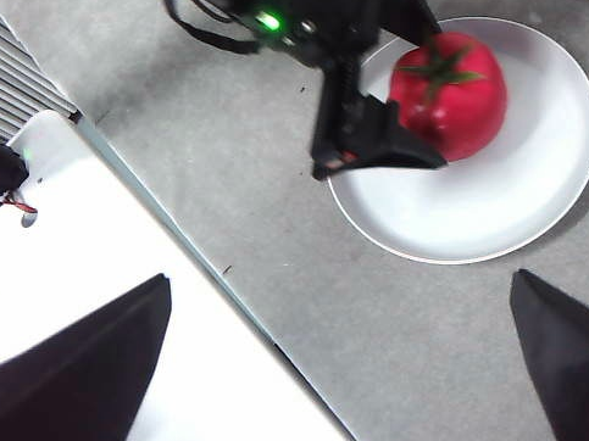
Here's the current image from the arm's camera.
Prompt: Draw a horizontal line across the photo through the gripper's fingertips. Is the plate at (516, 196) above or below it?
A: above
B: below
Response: A: above

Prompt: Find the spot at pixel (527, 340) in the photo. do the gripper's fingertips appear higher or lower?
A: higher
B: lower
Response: A: higher

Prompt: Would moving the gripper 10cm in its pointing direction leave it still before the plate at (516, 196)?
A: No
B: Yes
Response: B: Yes

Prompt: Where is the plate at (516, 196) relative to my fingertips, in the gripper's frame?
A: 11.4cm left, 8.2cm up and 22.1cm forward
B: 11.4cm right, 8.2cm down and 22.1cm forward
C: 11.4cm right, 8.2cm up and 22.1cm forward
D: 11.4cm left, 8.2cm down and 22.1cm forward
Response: B: 11.4cm right, 8.2cm down and 22.1cm forward

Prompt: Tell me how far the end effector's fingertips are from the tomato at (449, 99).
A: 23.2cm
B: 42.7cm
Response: A: 23.2cm

